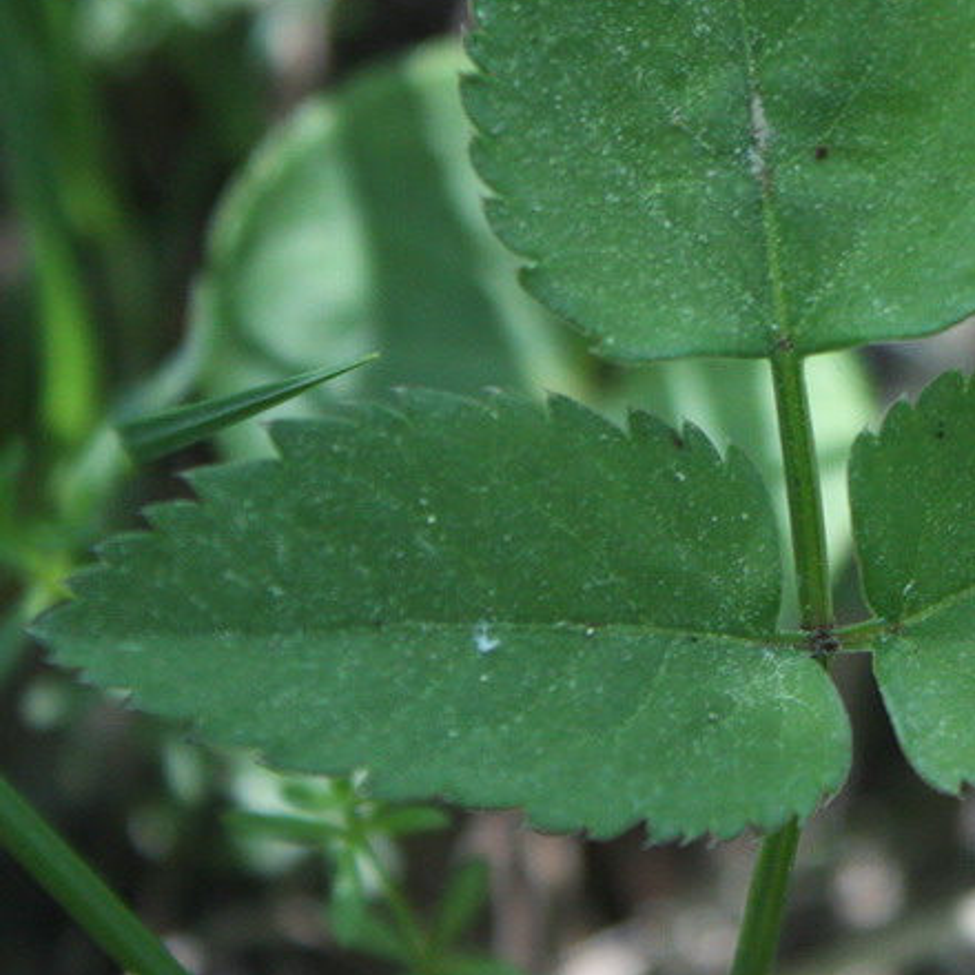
Operator: Not the length, the width: how wide is the thin green grass blade near (220, 413)?
Robot: 3 millimeters
